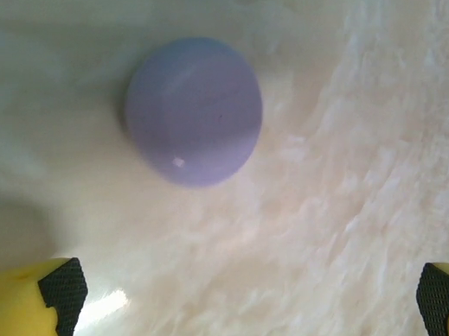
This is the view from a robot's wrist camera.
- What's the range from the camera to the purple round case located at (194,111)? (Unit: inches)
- The camera is 4.0 in from the purple round case located at (194,111).
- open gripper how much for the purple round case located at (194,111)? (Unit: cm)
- It measures about 4.7 cm.
